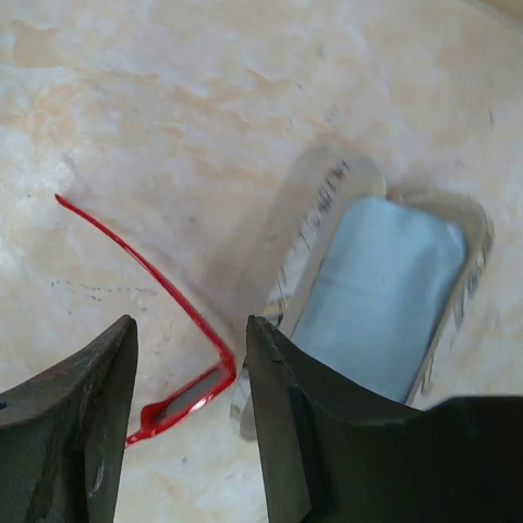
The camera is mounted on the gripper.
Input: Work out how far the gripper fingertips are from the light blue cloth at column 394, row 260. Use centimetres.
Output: about 13.9 centimetres
